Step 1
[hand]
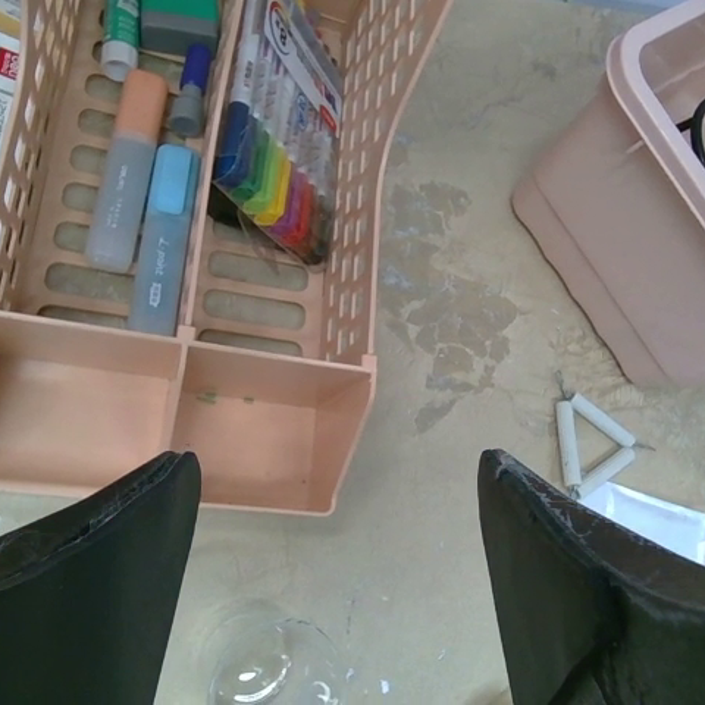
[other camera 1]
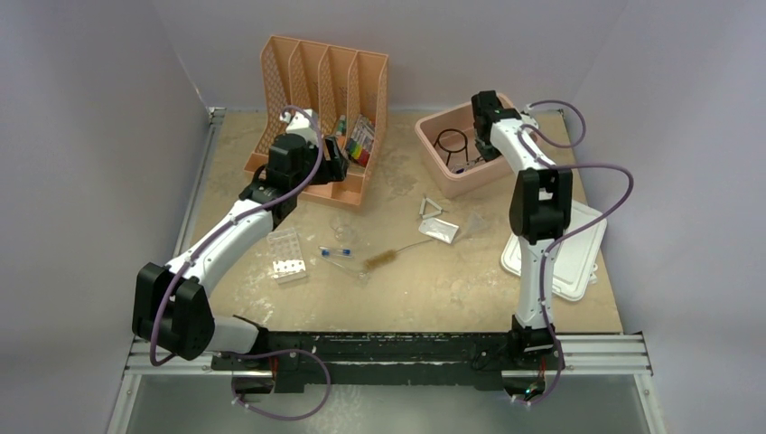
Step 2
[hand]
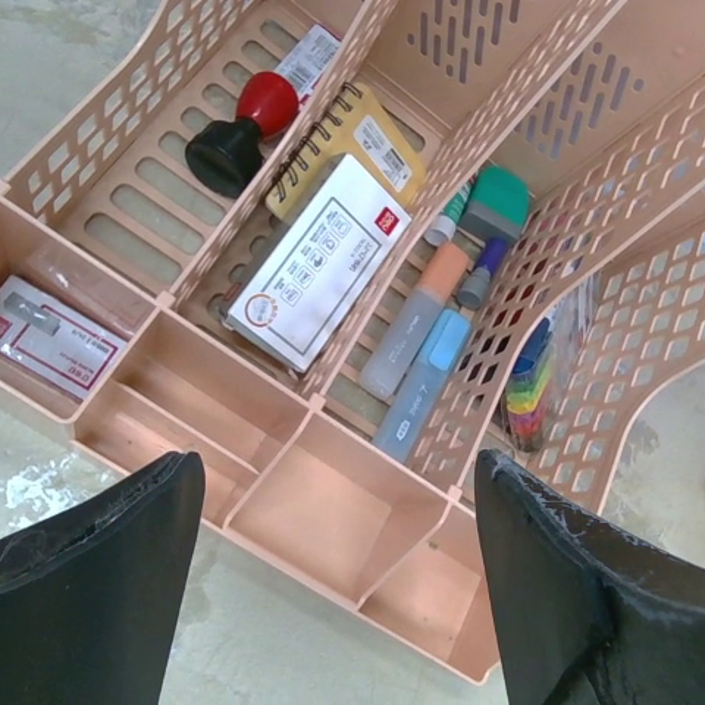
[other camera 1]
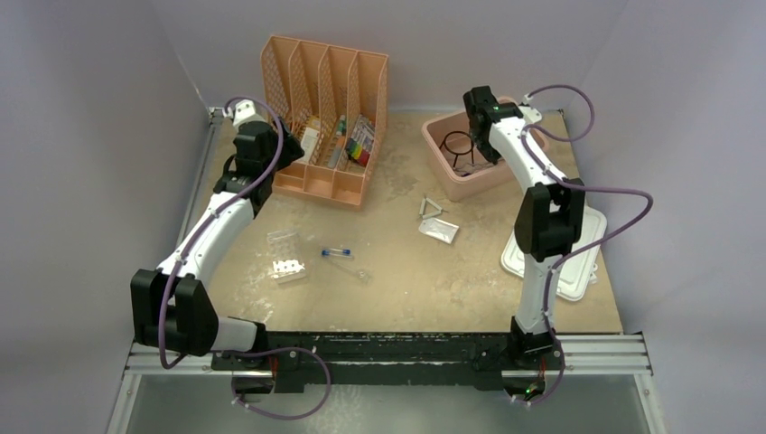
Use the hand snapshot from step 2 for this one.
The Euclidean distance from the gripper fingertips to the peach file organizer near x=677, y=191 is 0.223 meters.
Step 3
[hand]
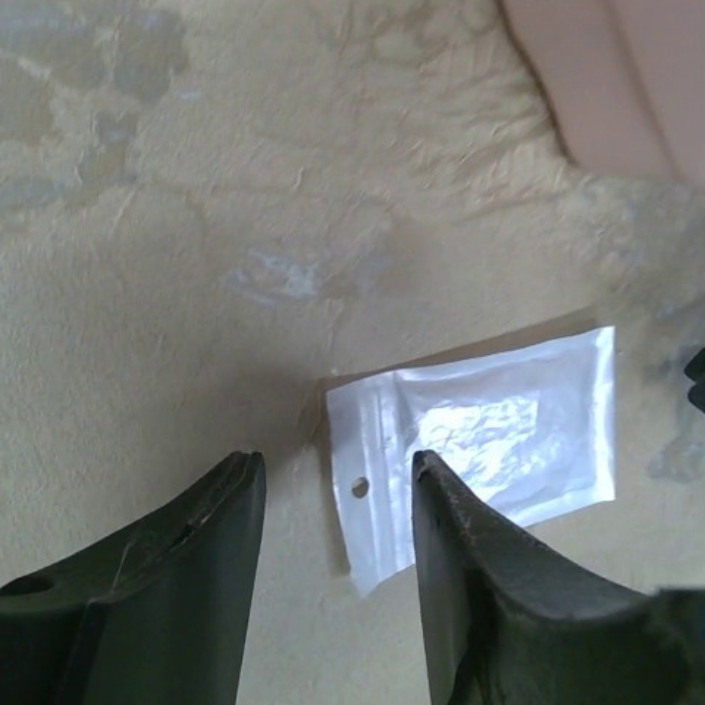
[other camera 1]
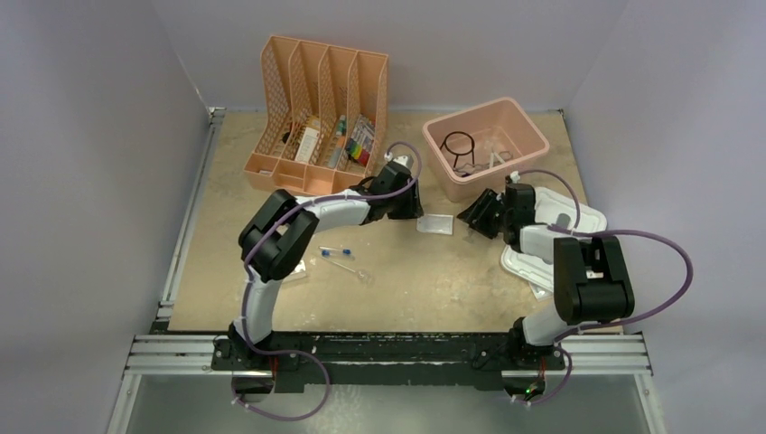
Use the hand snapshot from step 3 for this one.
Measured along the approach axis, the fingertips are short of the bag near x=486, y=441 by 0.029 meters.
